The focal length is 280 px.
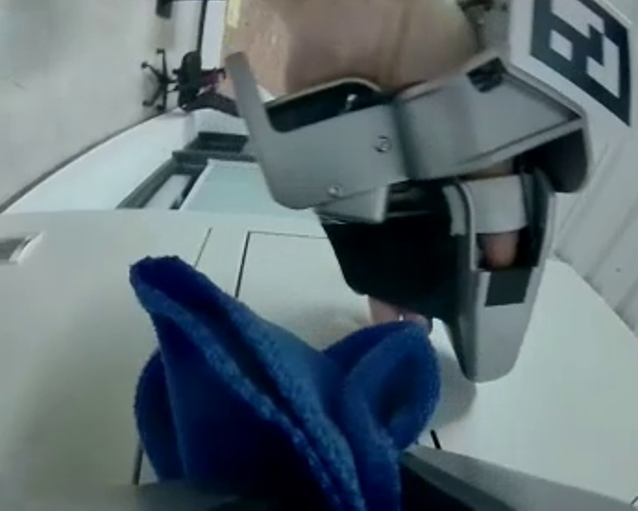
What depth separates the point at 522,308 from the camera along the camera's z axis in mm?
95

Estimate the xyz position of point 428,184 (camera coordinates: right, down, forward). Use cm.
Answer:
(4.7, -3.3, 11.8)

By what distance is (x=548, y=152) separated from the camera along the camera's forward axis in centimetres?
8.2

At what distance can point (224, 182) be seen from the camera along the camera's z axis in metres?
2.447

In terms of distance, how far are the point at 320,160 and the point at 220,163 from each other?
3.052 m

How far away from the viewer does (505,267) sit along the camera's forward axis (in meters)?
0.093

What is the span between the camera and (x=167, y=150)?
2685 millimetres

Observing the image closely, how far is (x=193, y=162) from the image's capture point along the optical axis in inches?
109.77

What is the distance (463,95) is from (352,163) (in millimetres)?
42

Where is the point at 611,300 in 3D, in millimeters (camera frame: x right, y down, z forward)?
(1362, 162, 875)

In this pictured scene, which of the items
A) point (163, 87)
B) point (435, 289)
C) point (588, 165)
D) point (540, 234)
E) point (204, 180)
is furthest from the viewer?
point (163, 87)

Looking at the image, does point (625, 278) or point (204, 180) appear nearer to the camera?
point (625, 278)

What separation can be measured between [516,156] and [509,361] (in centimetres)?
9.5

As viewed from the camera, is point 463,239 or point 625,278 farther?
point 625,278

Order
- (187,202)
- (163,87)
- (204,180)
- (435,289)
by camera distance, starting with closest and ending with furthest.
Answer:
(435,289)
(187,202)
(204,180)
(163,87)

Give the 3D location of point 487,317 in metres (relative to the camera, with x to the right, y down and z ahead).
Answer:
(0.070, 0.025, 0.100)

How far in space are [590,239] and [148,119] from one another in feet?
12.633

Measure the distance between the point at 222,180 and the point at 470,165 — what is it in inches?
103.70

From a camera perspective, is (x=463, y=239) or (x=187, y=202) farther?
(x=187, y=202)

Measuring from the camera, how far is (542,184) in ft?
0.274

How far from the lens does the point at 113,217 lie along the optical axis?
26.37 inches

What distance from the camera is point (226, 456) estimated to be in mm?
71

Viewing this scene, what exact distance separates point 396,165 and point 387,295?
73 mm
